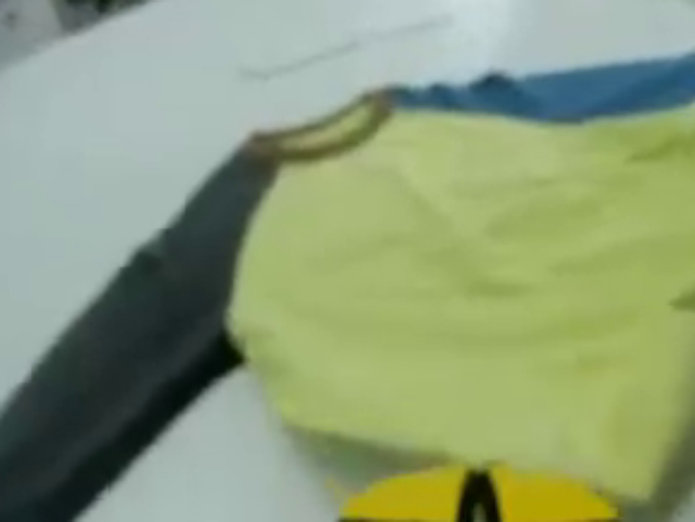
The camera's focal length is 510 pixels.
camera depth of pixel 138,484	9.6 inches
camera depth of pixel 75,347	12.4 inches
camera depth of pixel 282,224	14.4 inches
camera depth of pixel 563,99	17.5 inches
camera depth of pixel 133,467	9.9 inches
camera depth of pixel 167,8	34.2 inches
